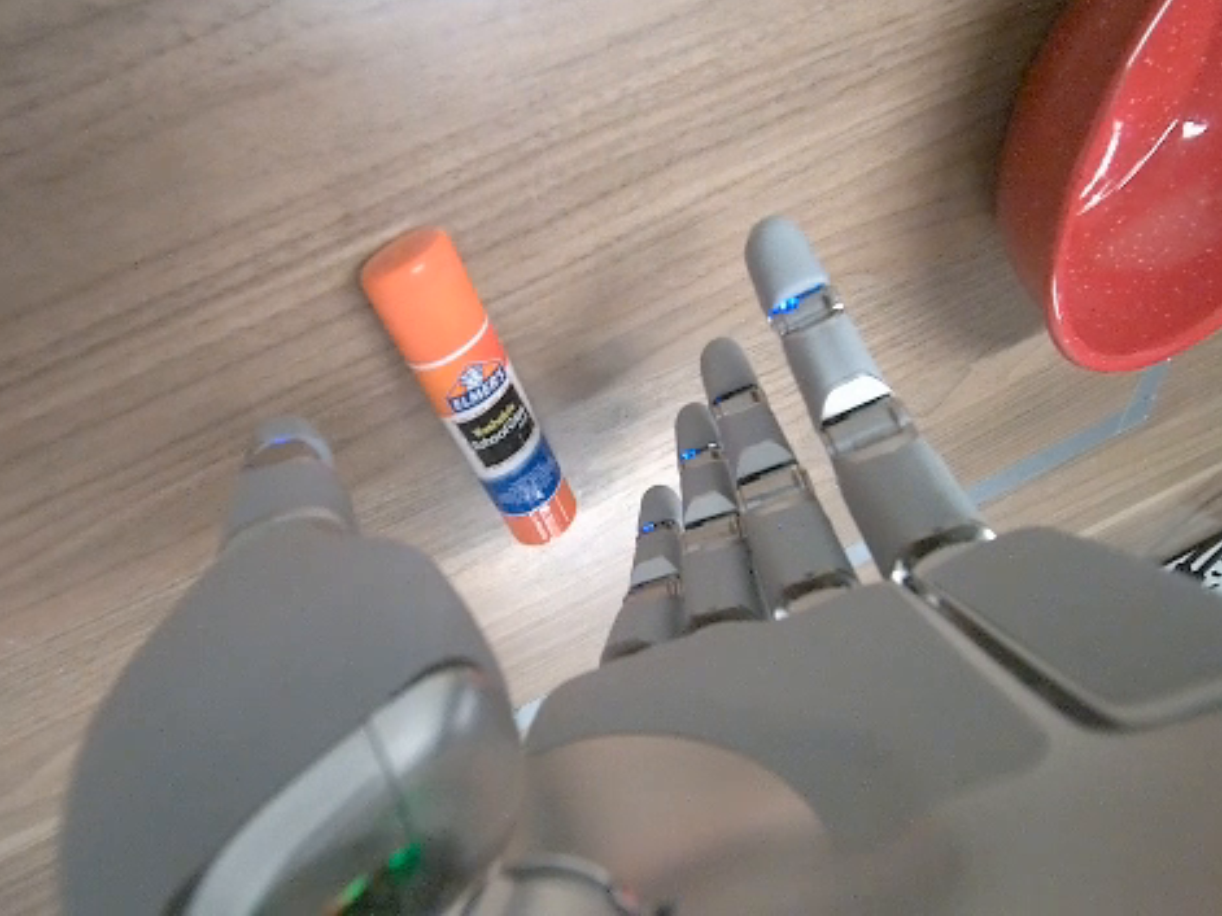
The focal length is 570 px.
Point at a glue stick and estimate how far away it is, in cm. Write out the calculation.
Pixel: (470, 393)
Endpoints: (395, 240), (542, 543)
Size in the image = sqrt((542 - 395)^2 + (543 - 240)^2) = 337 px
Real size ≈ 10.6 cm
Depth = focal length * real size / size in the image = 570 * 10.6 / 337 = 17.9 cm
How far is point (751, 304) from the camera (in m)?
0.216
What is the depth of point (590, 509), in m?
0.244
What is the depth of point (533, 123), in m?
0.161
